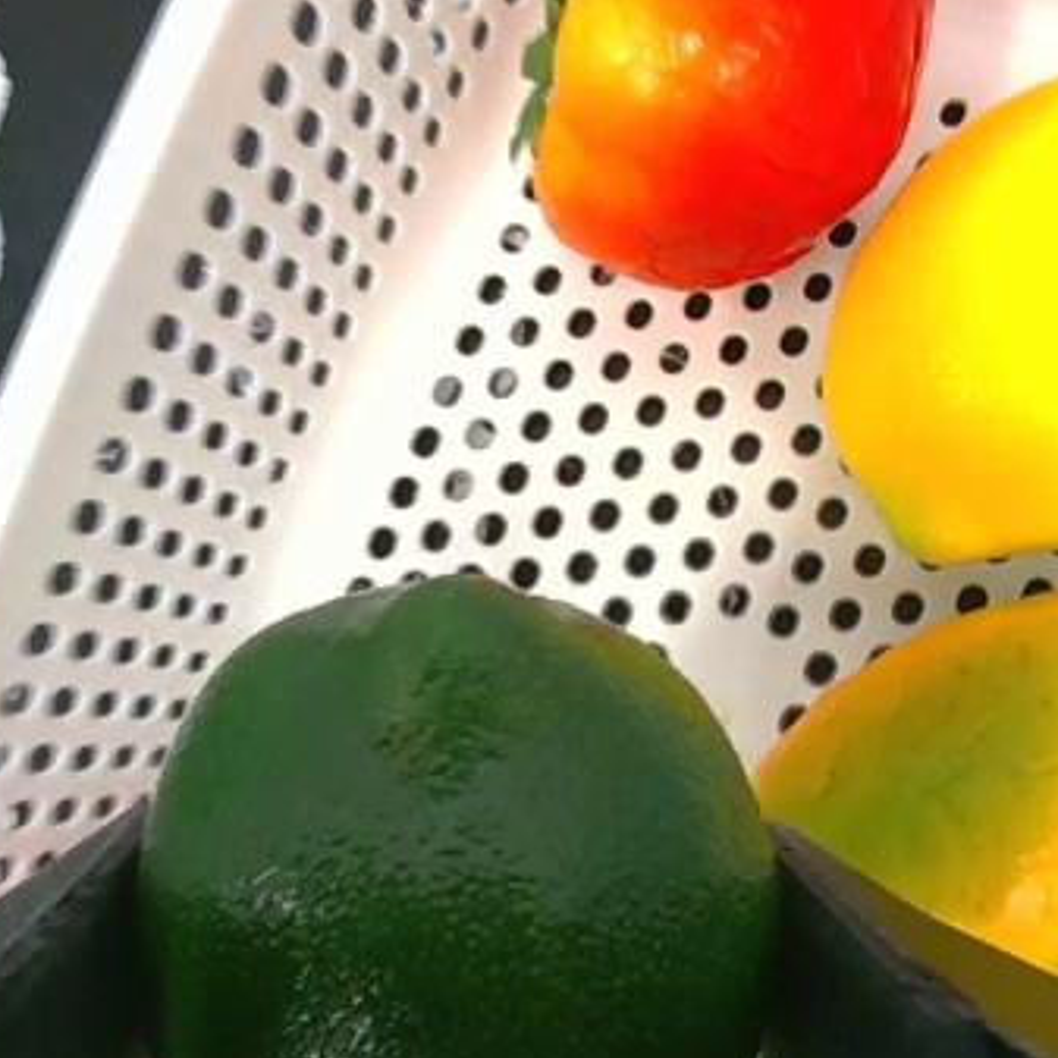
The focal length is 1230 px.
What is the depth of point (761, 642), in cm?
25.0
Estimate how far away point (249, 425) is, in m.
0.241
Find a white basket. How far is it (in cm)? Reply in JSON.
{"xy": [315, 368], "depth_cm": 25.1}
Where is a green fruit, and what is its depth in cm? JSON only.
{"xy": [463, 886], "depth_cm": 10.6}
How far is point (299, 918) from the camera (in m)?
0.107
